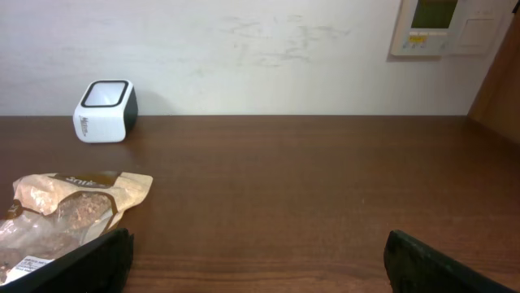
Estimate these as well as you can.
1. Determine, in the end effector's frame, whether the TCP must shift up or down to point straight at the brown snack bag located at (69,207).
down
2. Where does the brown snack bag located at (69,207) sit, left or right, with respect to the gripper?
left
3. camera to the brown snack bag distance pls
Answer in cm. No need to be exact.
30 cm
